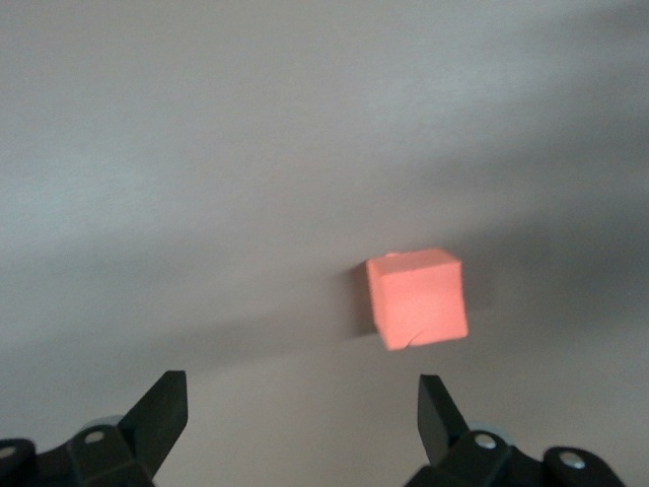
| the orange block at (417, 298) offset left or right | 3.0 inches right |
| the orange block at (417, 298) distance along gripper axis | 5.1 inches |
